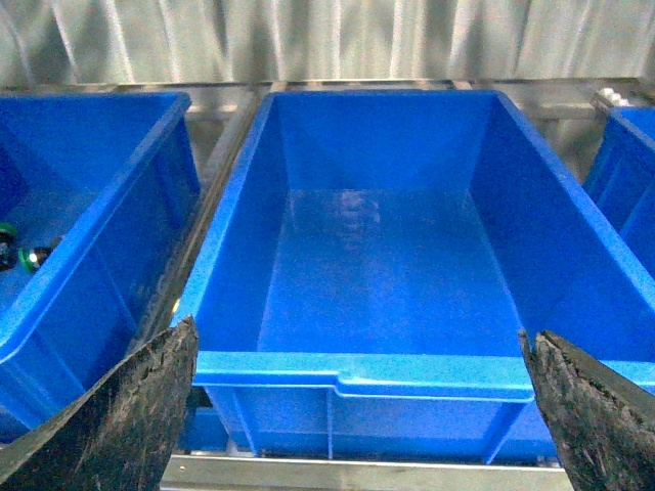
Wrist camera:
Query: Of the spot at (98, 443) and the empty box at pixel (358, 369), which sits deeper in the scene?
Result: the empty box at pixel (358, 369)
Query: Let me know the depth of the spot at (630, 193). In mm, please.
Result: 524mm
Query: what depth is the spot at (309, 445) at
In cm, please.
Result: 36cm
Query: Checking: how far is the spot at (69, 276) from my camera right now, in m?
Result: 0.34m
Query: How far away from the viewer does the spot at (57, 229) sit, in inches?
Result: 26in
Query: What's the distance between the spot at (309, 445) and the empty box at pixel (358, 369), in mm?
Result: 154mm
